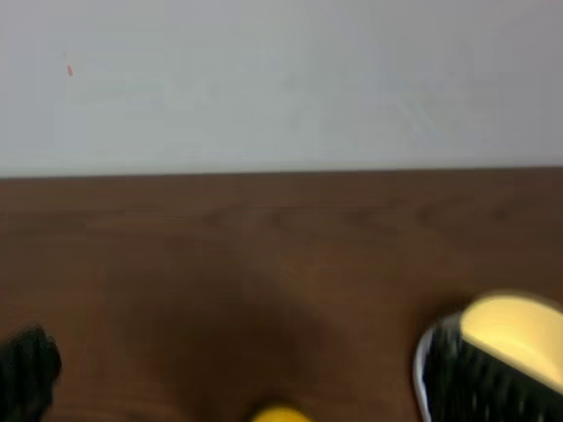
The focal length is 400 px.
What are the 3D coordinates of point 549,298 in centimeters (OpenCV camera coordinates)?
(30.1, 10.0, 47.2)

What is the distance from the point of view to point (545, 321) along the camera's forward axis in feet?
1.175

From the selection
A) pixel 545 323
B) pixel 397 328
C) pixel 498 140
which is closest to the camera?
pixel 545 323

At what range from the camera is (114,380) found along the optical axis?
14.31 inches

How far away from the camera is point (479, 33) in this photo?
19.30 inches

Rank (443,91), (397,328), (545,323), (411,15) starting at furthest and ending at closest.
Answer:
(443,91), (411,15), (397,328), (545,323)

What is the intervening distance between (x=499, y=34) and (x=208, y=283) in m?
0.456

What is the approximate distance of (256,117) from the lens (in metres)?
0.531

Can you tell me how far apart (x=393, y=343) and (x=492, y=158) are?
0.369 meters

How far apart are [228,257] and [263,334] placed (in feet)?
0.357

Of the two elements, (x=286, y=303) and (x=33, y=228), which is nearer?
(x=286, y=303)

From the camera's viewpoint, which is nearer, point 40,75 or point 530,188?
point 40,75

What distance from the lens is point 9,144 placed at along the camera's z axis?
0.514m

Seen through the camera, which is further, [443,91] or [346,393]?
[443,91]

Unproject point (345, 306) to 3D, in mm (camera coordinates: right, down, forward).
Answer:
(69, 106, 444)

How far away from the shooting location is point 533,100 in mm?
566

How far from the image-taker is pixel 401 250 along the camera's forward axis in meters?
0.508

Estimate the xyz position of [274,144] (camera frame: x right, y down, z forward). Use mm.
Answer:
(-11, -94, 568)

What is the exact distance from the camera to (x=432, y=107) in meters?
0.555

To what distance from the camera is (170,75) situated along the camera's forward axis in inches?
18.73

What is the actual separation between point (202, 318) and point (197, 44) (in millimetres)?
313

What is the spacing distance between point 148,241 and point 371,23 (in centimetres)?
37.4

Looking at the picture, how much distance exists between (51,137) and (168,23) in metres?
0.234
